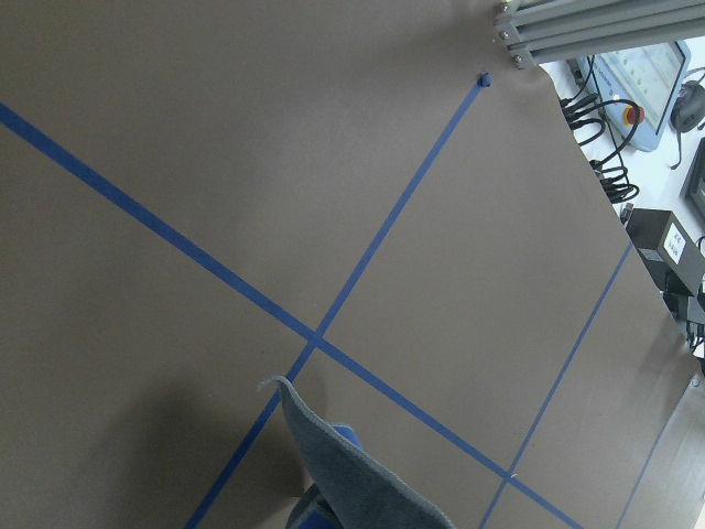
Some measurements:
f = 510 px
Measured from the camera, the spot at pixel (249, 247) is 42.1 cm away.
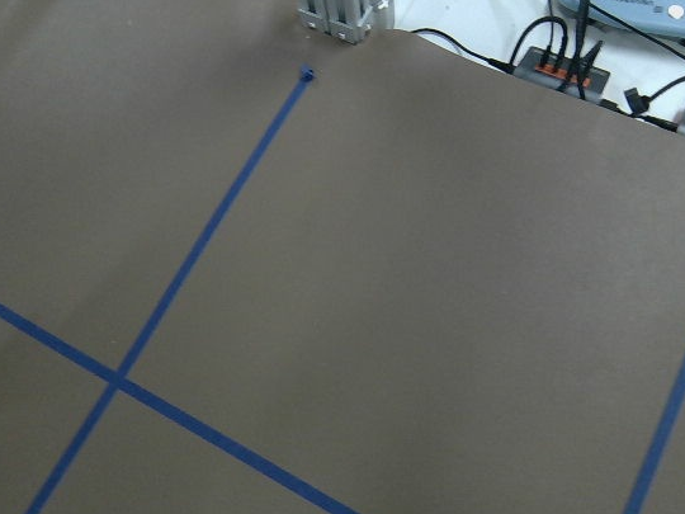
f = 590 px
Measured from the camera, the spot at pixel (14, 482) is 46.5 cm away.
